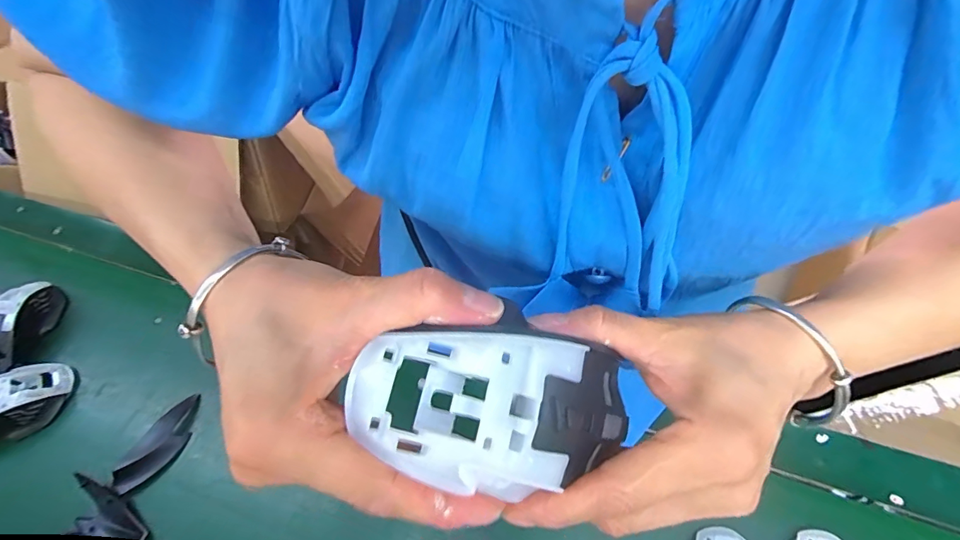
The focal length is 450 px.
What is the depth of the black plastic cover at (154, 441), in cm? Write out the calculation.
Endpoints: (200, 396), (113, 490)
True size ≈ 12.1 cm
Apparent size = √((200 − 113)² + (490 − 396)²) = 128 px
Distance = focal length × true size / apparent size = 450 × 12.1 / 128 = 42.5 cm
